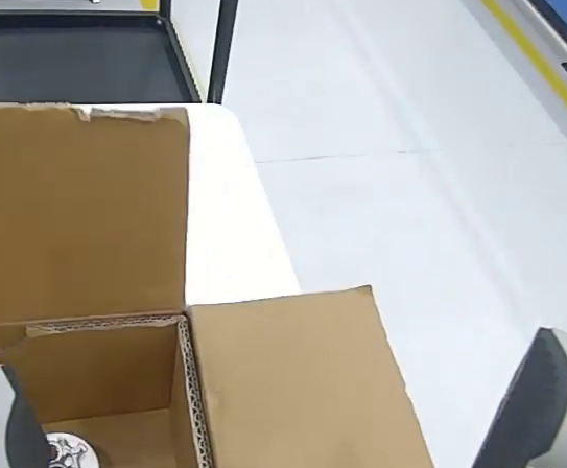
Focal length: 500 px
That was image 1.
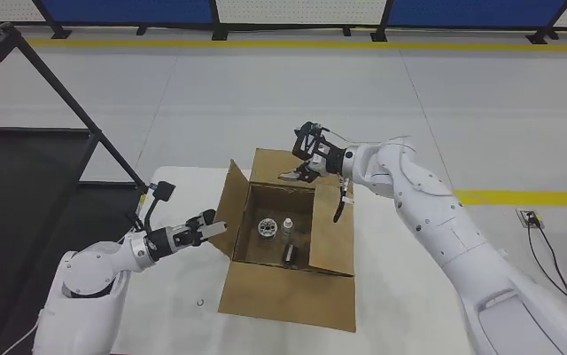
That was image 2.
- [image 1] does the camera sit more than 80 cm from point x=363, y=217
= yes
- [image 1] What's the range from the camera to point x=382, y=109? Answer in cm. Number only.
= 174
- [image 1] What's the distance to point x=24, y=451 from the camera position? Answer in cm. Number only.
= 10
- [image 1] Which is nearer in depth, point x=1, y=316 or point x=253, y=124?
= point x=1, y=316
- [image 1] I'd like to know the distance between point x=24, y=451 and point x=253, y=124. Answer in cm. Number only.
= 148
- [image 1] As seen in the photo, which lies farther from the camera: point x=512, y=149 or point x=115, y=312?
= point x=512, y=149
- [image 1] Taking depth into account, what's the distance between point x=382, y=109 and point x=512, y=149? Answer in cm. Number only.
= 49
